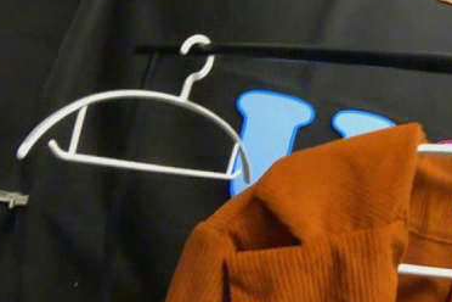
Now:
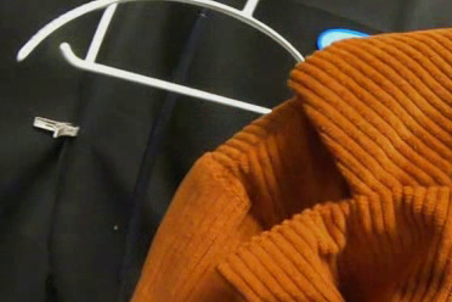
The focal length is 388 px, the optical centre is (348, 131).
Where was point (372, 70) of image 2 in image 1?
[296, 176]
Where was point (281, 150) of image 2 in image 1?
[250, 220]
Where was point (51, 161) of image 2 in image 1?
[7, 230]
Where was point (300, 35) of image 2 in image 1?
[224, 102]
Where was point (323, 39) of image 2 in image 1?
[243, 102]
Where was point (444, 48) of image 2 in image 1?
[331, 158]
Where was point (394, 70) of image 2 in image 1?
[308, 174]
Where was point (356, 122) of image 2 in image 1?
[292, 203]
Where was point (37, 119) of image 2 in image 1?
out of view
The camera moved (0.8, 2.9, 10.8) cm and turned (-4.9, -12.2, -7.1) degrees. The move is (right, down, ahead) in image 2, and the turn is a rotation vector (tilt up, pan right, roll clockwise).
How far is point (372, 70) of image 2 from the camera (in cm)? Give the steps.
Same point in image 1: (296, 176)
Lens distortion: too large to triangulate
Depth ≈ 11.1 cm
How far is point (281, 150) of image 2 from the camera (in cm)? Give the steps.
Same point in image 1: (250, 220)
Lens distortion: too large to triangulate
Depth ≈ 12.2 cm
